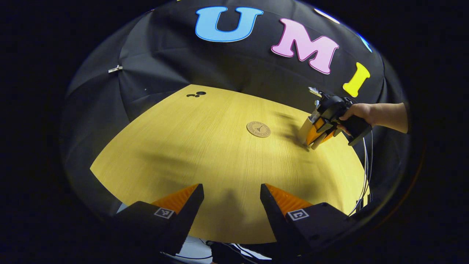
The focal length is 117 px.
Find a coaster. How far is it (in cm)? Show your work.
Pixel: (258, 129)
Opposite edges: (246, 124), (269, 134)
Size in the image = √((269 - 246)² + (134 - 124)²) = 25 px
True size ≈ 9.6 cm
Distance = focal length · true size / size in the image = 117 · 9.6 / 25 = 44.9 cm
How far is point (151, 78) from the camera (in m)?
0.495
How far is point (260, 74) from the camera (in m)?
0.555
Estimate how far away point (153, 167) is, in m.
0.224
